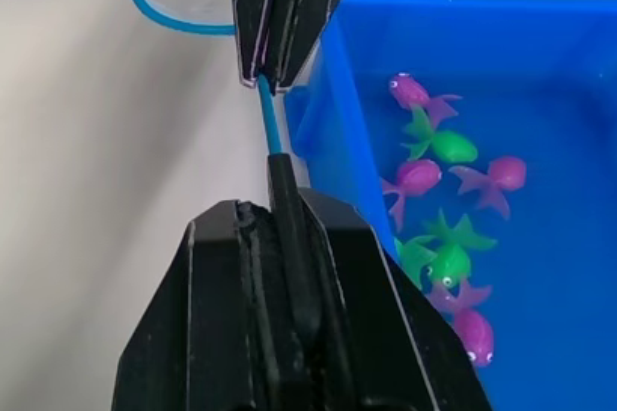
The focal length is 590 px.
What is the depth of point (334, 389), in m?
0.06
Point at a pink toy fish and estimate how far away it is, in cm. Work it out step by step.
Location: (506, 172)
Edge pixels: (453, 165), (514, 189)
Size in the image = sqrt((514 - 453)**2 + (189 - 165)**2) = 66 px
Real size ~ 3.2 cm
Distance = focal length * real size / size in the image = 590 * 3.2 / 66 = 28.6 cm
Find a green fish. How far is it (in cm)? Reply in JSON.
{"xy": [450, 145], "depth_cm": 28.5}
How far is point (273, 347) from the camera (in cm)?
6.1
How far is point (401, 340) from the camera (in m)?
0.06
